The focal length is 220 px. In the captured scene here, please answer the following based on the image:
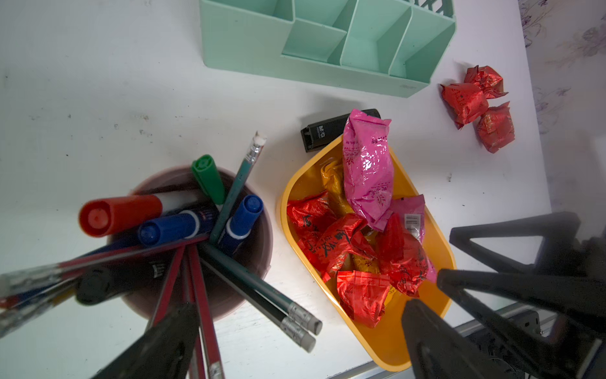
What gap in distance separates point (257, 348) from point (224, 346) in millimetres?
37

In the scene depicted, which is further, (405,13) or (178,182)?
(405,13)

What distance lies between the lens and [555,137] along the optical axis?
1.852ft

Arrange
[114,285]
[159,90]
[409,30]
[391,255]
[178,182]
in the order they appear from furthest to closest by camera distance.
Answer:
[409,30] → [159,90] → [391,255] → [178,182] → [114,285]

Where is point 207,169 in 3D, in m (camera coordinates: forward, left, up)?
(0.129, 0.057, 0.011)

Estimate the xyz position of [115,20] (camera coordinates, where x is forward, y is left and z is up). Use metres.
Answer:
(0.230, 0.201, 0.169)

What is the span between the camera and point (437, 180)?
0.387 meters

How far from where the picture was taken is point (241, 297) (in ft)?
0.471

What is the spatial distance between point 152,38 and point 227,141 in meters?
0.132

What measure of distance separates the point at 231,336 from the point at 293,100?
0.281m

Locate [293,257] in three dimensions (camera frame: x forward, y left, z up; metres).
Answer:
(0.278, 0.012, -0.081)

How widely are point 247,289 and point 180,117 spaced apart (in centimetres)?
20.2

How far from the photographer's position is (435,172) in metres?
0.387

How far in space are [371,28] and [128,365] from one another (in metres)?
0.379

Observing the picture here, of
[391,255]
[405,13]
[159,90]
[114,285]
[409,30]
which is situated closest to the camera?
[114,285]

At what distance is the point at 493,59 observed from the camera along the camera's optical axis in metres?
0.494

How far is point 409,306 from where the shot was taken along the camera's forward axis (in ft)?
0.305

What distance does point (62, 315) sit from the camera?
0.641 feet

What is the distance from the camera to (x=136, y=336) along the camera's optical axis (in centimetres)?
21.4

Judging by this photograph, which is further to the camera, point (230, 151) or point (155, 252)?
point (230, 151)

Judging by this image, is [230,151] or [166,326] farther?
[230,151]

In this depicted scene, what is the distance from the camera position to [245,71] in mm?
273

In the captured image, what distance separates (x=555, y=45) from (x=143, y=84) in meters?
0.916
